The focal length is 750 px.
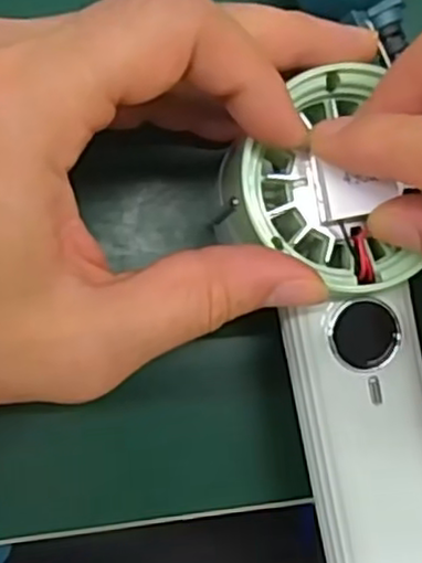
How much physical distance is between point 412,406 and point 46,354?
0.114m

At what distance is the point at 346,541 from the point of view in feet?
0.725

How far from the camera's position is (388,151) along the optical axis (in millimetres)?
180

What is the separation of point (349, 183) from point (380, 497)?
9.3 centimetres

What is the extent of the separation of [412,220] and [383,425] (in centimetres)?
6.4

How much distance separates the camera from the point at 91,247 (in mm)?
182

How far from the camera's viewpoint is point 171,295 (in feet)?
0.600

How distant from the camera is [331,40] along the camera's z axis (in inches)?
8.08

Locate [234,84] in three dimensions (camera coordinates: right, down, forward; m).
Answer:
(0.006, -0.047, 0.180)

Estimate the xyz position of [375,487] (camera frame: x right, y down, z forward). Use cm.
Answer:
(4.9, 6.1, 21.9)

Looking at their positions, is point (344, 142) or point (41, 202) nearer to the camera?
point (41, 202)

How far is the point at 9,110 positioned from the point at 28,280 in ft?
0.120

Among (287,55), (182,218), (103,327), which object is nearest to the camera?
(103,327)

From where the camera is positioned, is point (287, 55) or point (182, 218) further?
point (182, 218)

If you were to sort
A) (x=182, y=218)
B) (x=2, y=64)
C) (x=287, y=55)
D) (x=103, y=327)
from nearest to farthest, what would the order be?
(x=2, y=64) → (x=103, y=327) → (x=287, y=55) → (x=182, y=218)

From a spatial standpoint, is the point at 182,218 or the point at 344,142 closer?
the point at 344,142

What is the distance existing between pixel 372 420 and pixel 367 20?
12.7 centimetres

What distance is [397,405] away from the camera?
0.221 m

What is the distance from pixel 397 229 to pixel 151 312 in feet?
0.227

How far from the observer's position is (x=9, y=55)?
0.155 metres

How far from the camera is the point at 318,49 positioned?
8.02 inches

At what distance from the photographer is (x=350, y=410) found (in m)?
0.219

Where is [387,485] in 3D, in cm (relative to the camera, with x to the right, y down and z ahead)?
(5.2, 6.1, 21.9)
